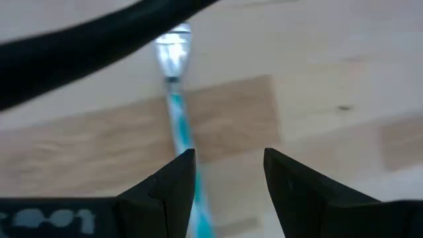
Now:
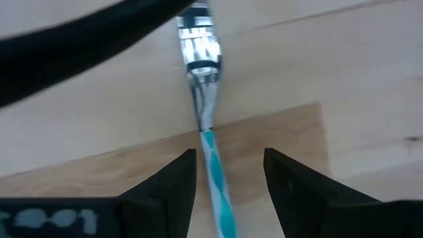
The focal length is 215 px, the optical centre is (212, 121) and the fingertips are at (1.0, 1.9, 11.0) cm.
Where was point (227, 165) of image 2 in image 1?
[193, 128]
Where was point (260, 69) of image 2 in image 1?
[220, 43]
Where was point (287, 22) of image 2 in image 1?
[242, 5]
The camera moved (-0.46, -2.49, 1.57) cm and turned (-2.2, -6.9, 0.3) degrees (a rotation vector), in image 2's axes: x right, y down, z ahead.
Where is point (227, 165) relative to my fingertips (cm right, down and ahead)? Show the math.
In image 1: (193, 128)
Lens distortion: small
Corrected for the turn = (193, 128) rotated by (2.2, 6.9, -0.3) degrees = (219, 120)
Shift in y = 120 − 165 = -45 px
Pixels from centre = 120 − 121 = -1 px
Depth = (focal length × move down − pixels from centre × move ahead) ÷ shift = (215 × (-2.49) − (-1) × 1.57) ÷ (-45) = (-535.35 − (-1.57)) ÷ (-45) = -533.78 ÷ (-45) = 11.9 cm
Right of the camera = (x − centre x) × depth ÷ focal length = (227 − 212) × 11.9 ÷ 215 = 0.8 cm
Down from the camera = (y − centre y) × depth ÷ focal length = (165 − 121) × 11.9 ÷ 215 = 2.4 cm
From the fingertips = (right, down, depth) − fingertips = (0.8, 2.4, 11.9) − (1.0, 1.9, 11.0) = (-0.2, 0.5, 0.9) cm
Between the fingers? maybe
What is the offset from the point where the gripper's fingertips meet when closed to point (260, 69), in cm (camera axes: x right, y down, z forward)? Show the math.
In image 1: (220, 43)
Lens distortion: small
Corrected for the turn = (220, 43) rotated by (2.2, 6.9, -0.3) degrees = (246, 32)
Shift in y = 32 − 69 = -37 px
Pixels from centre = 32 − 121 = -89 px
Depth = (focal length × move down − pixels from centre × move ahead) ÷ shift = (215 × (-2.49) − (-89) × 1.57) ÷ (-37) = (-535.35 − (-139.73)) ÷ (-37) = -395.62 ÷ (-37) = 10.7 cm
Right of the camera = (x − centre x) × depth ÷ focal length = (260 − 212) × 10.7 ÷ 215 = 2.4 cm
Down from the camera = (y − centre y) × depth ÷ focal length = (69 − 121) × 10.7 ÷ 215 = -2.6 cm
From the fingertips = (right, down, depth) − fingertips = (2.4, -2.6, 10.7) − (1.0, 1.9, 11.0) = (1.4, -4.5, -0.3) cm
Between the fingers? no
